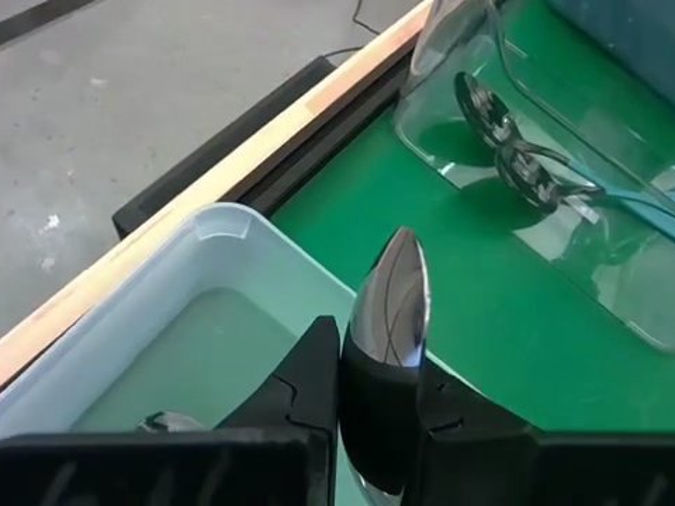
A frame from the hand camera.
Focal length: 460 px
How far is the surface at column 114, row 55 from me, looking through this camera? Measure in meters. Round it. 1.24
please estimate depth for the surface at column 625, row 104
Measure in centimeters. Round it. 35
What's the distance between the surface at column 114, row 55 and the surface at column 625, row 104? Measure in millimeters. 1307
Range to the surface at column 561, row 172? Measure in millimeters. 293
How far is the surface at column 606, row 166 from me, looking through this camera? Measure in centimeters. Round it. 32
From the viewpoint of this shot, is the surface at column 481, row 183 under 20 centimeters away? no
